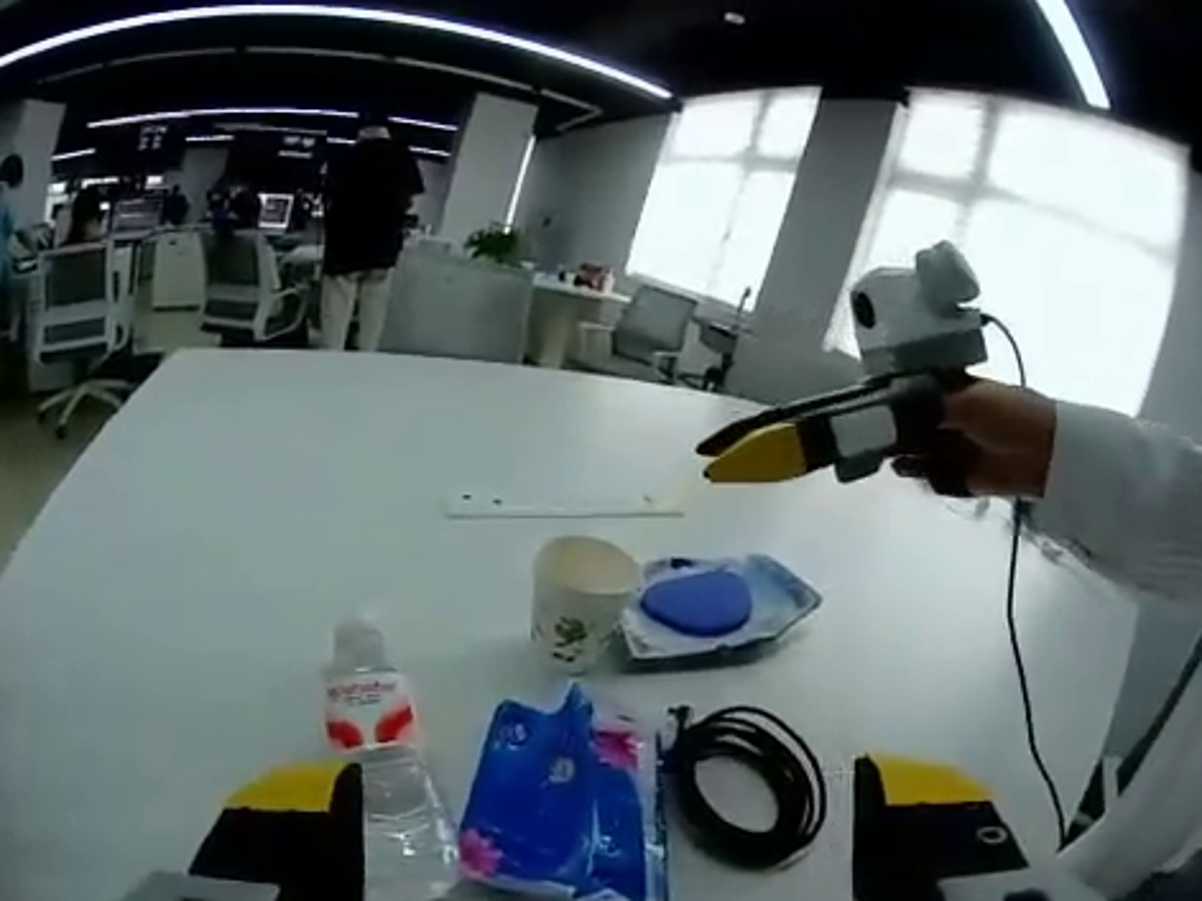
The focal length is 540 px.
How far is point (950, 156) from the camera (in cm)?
186.7
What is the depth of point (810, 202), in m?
2.650
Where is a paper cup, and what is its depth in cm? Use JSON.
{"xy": [572, 606], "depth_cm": 33.7}
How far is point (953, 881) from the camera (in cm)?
5.7
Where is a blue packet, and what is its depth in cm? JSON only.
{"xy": [560, 823], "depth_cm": 25.1}
